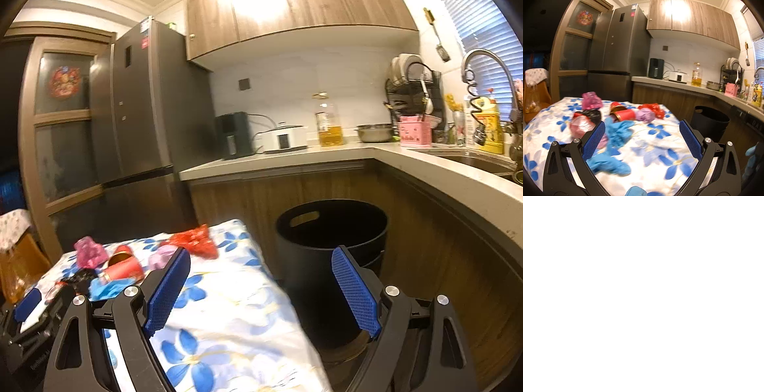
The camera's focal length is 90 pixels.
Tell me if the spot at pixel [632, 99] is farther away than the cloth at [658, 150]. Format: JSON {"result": true}
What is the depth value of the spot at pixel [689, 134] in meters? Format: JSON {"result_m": 0.081}
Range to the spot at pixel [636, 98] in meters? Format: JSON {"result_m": 1.128}
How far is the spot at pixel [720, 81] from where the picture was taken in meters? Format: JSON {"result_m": 1.144}
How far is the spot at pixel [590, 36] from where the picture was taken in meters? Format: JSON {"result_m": 1.059}
